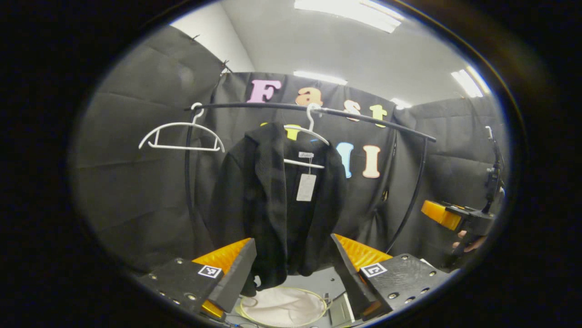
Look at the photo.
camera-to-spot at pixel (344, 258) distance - 9.2 cm.
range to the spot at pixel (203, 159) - 103.3 cm.
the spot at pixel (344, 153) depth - 100.2 cm.
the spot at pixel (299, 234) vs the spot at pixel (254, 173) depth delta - 18.0 cm.
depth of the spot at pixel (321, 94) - 112.9 cm.
